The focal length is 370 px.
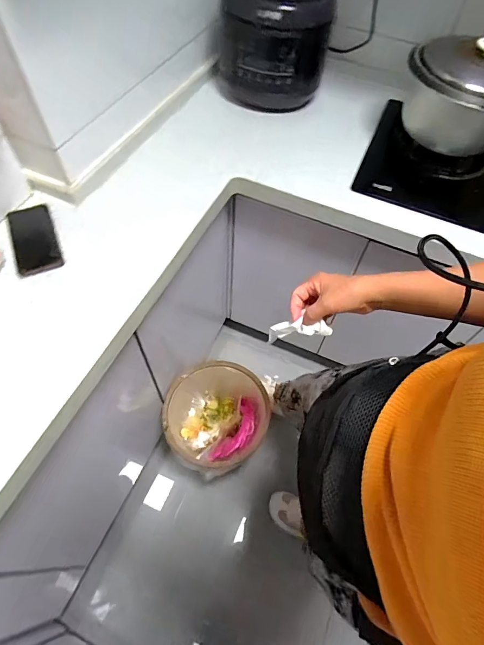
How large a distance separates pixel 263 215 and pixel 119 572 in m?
1.532

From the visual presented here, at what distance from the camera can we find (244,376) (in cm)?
112.1

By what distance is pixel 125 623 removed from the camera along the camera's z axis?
147.4 centimetres

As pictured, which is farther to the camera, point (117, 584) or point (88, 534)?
point (88, 534)

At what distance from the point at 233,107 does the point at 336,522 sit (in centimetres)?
96.4

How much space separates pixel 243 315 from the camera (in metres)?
1.377

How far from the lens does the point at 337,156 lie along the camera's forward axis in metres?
1.058

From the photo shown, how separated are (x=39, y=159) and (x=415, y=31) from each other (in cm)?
103.3

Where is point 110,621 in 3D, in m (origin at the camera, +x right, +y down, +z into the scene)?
(-0.494, 1.130, 1.452)

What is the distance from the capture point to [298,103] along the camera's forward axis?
95.0 cm

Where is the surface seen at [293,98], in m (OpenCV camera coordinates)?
(0.134, -0.580, 0.939)

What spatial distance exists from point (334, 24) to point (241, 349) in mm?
1081

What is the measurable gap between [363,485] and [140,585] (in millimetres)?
1619

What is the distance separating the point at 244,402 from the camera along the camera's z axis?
47.11 inches

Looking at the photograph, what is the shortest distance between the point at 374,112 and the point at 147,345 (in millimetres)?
1062

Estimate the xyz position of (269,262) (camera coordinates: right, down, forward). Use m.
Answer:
(0.090, -0.192, 1.177)

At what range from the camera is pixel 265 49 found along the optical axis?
2.738 ft

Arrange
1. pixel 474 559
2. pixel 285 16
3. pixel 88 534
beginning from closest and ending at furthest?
pixel 474 559 → pixel 285 16 → pixel 88 534

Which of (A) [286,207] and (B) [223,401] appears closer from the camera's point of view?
(A) [286,207]

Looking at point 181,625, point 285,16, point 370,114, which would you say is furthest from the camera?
point 181,625

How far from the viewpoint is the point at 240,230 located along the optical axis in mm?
1080

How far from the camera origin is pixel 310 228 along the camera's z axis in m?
0.997

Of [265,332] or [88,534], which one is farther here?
[88,534]
